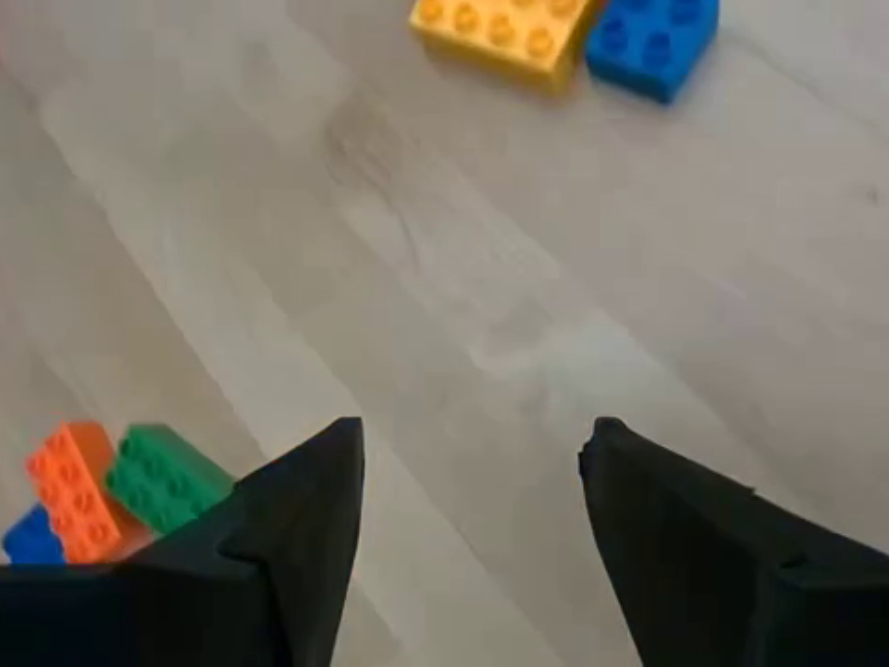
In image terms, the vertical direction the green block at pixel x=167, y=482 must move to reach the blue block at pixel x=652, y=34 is up.
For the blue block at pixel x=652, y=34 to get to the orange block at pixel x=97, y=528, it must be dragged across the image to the left.
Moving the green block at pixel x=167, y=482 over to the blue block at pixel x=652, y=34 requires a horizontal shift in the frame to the right.
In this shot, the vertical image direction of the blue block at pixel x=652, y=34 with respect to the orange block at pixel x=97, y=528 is up.
